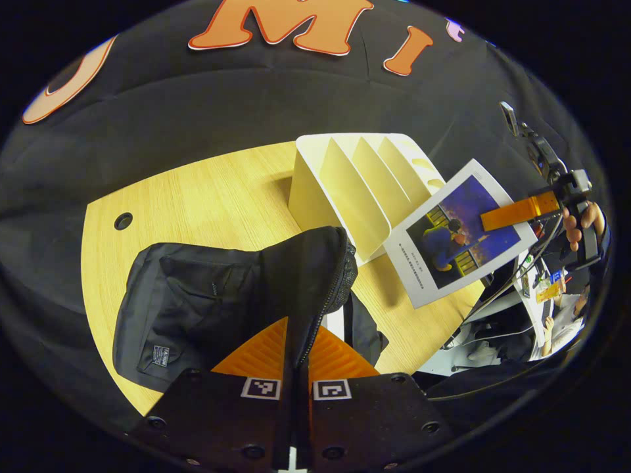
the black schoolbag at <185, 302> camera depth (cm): 24.9
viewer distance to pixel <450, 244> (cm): 25.7
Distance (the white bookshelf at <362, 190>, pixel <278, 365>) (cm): 33.0
